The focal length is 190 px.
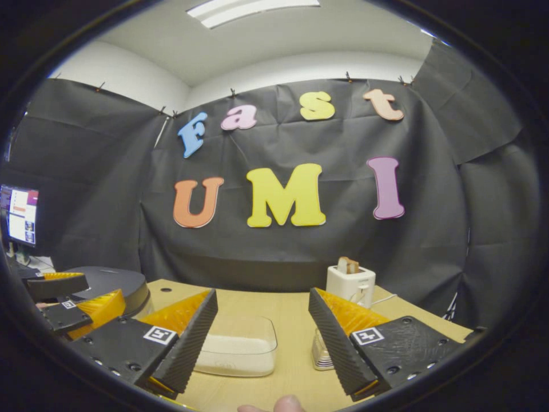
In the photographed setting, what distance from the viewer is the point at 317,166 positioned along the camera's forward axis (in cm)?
83.3

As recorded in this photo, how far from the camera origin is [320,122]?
900mm

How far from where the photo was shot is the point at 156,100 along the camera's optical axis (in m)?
1.509

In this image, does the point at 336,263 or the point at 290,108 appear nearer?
the point at 336,263

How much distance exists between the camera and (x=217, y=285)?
83.1 cm

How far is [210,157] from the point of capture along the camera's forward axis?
105.5 centimetres

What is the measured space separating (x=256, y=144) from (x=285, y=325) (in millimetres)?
945

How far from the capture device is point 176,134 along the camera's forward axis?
1.213 m

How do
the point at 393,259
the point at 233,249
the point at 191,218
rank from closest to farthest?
the point at 393,259 < the point at 233,249 < the point at 191,218

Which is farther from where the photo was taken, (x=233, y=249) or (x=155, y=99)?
(x=155, y=99)

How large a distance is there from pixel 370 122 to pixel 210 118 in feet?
3.382

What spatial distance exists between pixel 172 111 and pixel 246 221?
4.808 ft

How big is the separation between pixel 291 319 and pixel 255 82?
230.9 centimetres

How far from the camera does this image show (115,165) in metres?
0.889

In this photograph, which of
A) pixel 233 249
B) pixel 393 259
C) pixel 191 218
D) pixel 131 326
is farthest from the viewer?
pixel 191 218

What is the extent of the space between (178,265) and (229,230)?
1.312 feet

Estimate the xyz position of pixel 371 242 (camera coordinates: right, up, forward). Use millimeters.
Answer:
(409, -163, 699)

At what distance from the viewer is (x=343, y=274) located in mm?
549

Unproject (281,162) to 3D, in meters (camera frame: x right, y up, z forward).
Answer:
(0.034, 0.244, 0.895)

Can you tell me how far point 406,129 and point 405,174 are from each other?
30.2cm

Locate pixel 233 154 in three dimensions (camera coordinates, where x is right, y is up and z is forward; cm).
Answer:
(-22.6, 33.2, 100.5)

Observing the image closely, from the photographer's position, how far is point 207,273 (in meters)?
0.854

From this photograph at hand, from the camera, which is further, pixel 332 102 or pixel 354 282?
pixel 332 102
